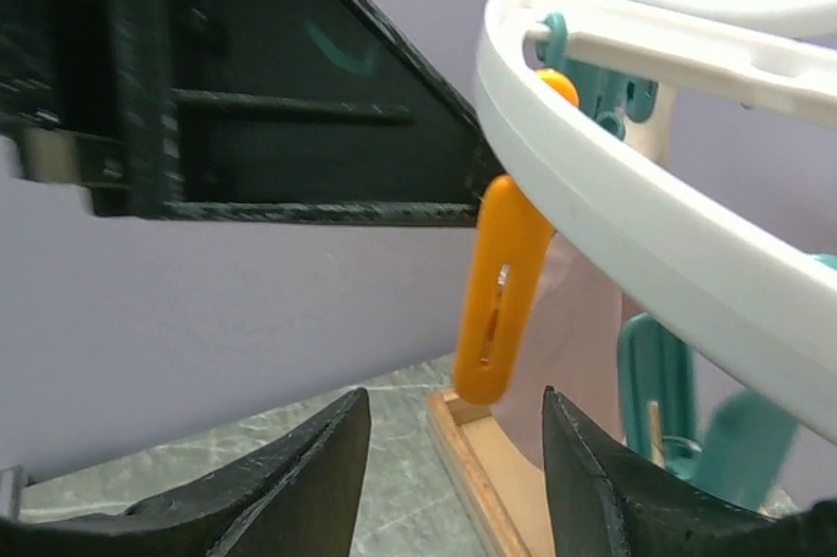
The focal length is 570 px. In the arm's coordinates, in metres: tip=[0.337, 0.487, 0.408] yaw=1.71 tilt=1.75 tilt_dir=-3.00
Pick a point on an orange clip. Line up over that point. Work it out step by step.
Orange clip: pixel (498, 300)
Going straight down, the gripper lands at: (452, 405)
Offset right in the picture ~ 0.010 m
Offset up in the picture ~ 0.001 m
Picture right, in the arm's axes = (cos(yaw), sin(yaw)) = (cos(1.71), sin(1.71)) = (-0.139, 0.990)
Picture up, in the arm's axes = (-sin(yaw), cos(yaw)) = (-0.990, -0.139)
Move = offset right * picture right + offset up * picture up = 0.010 * (-0.139, 0.990) + 0.001 * (-0.990, -0.139) = (-0.002, 0.010) m
New position = tip + move = (0.337, 0.487) + (-0.002, 0.010) = (0.335, 0.497) m
Length of the move = sqrt((-0.002)**2 + 0.010**2) = 0.010 m
Lined up before moving (within 0.02 m)? 0.010 < 0.02, so yes
